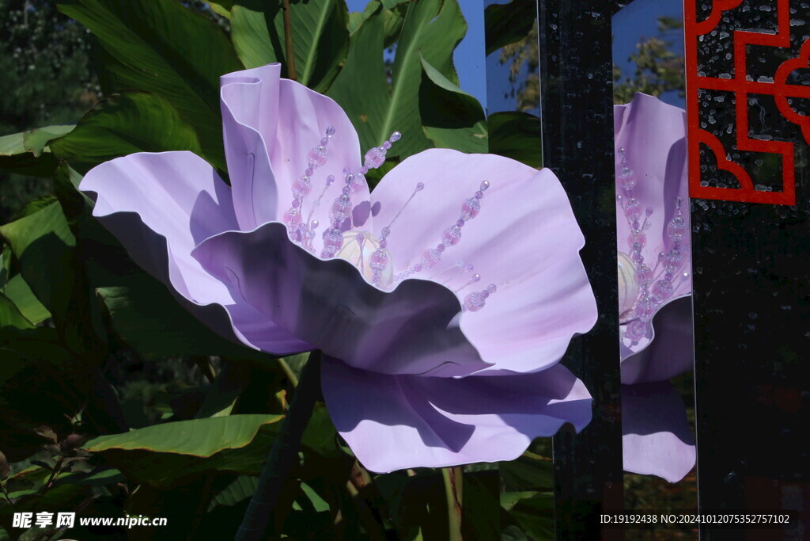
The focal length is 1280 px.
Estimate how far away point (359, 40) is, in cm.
165.0
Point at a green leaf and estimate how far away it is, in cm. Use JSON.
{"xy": [190, 448], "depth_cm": 138.5}
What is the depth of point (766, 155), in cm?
183.7
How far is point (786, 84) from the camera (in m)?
1.851
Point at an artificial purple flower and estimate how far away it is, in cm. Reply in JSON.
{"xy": [372, 271], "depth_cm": 142.4}
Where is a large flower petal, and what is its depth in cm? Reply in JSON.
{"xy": [342, 305], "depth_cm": 129.8}
